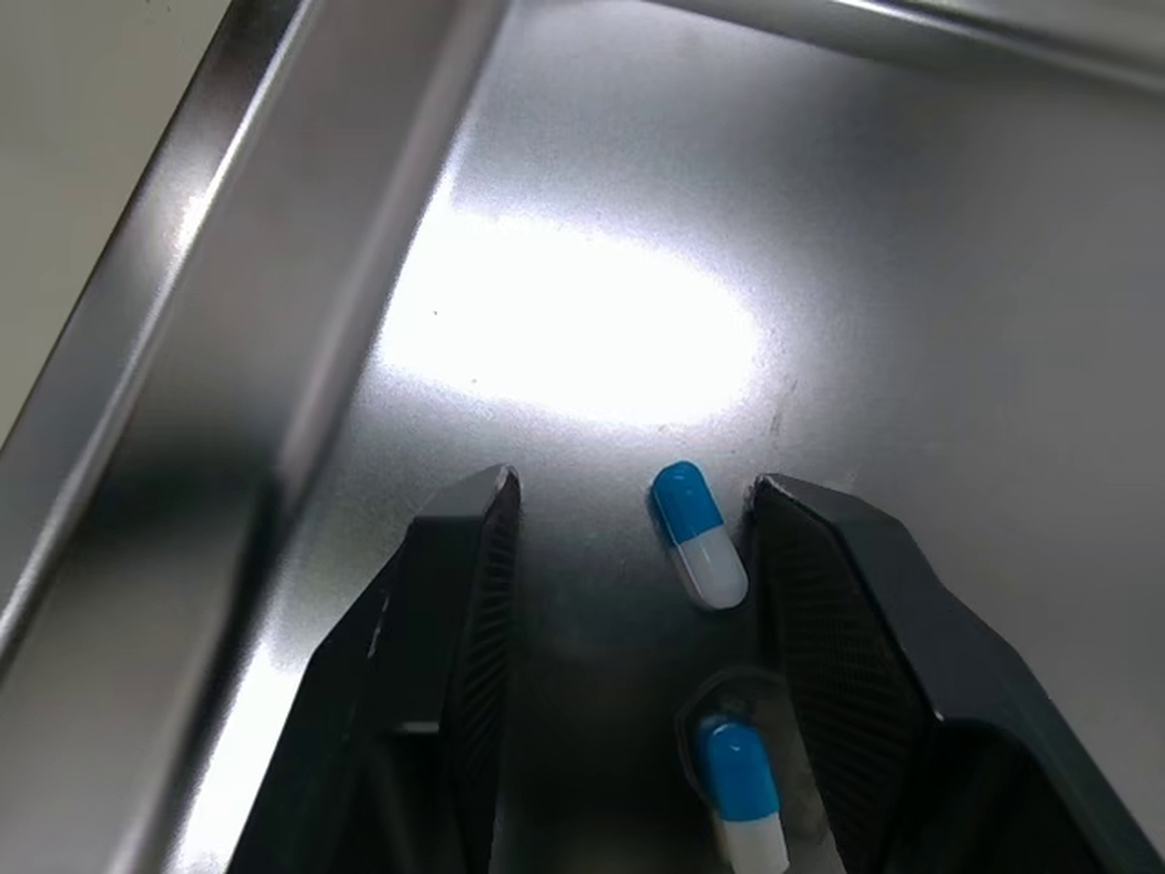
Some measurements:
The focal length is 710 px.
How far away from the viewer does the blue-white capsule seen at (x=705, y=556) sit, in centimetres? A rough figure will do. 10 cm, roughly.
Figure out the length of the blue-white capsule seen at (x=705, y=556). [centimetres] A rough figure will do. My estimate is 2 cm.
